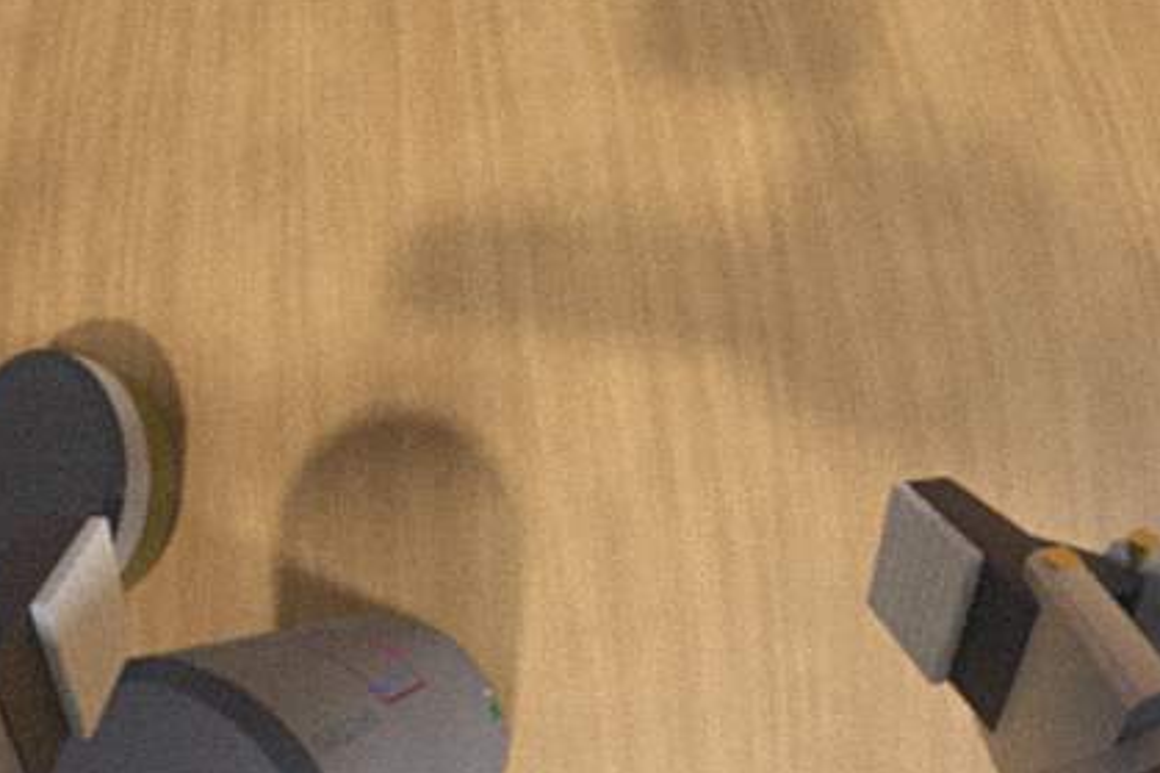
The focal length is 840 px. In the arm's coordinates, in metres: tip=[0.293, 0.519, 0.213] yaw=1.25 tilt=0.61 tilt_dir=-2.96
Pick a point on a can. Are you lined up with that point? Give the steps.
Can: pixel (286, 757)
Spot straight below the gripper: (618, 547)
Offset right in the picture: about -0.042 m
Offset up in the picture: about -0.031 m
Picture right, in the arm's axes = (cos(yaw), sin(yaw)) = (cos(1.25), sin(1.25)) = (0.315, 0.949)
Picture up, in the arm's axes = (-sin(yaw), cos(yaw)) = (-0.949, 0.315)
Move = offset right * picture right + offset up * picture up = -0.042 * (0.315, 0.949) + (-0.031) * (-0.949, 0.315) = (0.016, -0.050) m
New position = tip + move = (0.293, 0.519) + (0.016, -0.050) = (0.309, 0.469) m
Distance to move = sqrt(0.016^2 + (-0.050)^2) = 0.052 m
Lined up (within 0.02 m)? 0.052 >= 0.02, so no
